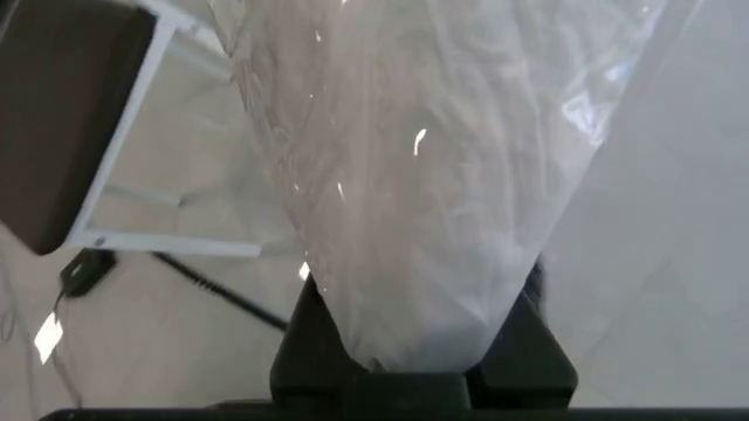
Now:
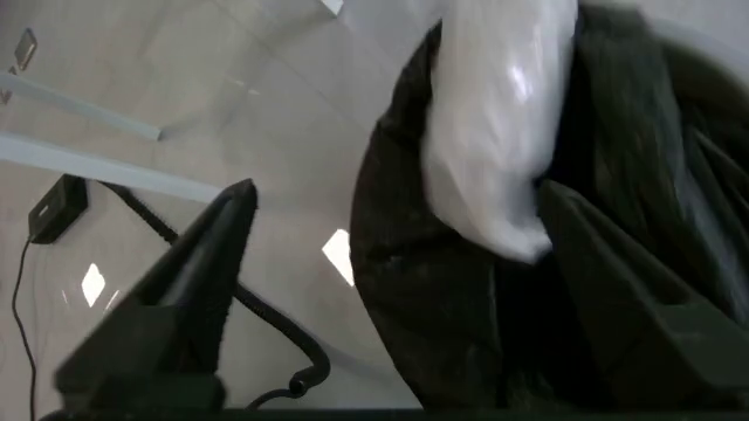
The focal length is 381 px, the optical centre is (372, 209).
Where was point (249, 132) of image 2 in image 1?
[260, 200]
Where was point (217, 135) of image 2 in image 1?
[232, 201]
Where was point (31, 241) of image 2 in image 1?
[65, 294]
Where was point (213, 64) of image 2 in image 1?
[222, 143]
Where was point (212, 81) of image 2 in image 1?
[223, 157]
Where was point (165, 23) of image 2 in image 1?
[174, 105]
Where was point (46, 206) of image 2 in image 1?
[77, 267]
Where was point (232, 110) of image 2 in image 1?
[243, 182]
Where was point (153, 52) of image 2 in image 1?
[166, 129]
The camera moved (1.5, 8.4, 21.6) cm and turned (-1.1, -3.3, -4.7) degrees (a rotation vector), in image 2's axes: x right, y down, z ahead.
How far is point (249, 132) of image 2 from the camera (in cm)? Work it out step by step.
In image 1: (260, 200)
Lens distortion: small
Without the rotation = (260, 200) rotated by (1.1, 3.3, 4.7) degrees = (285, 185)
Disparity in y = 185 - 132 = 53 px
Pixels from centre = 185 - 209 = -24 px
Depth = (focal length * move down - pixels from centre * move ahead) / disparity = (381 * 8.4 - (-24) * 21.6) / 53 = (3200.4 - (-518.4)) / 53 = 3718.8 / 53 = 70.2 cm
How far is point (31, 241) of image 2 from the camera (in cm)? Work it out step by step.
In image 1: (65, 294)
Lens distortion: too large to triangulate
Estimated depth ≈ 102.5 cm
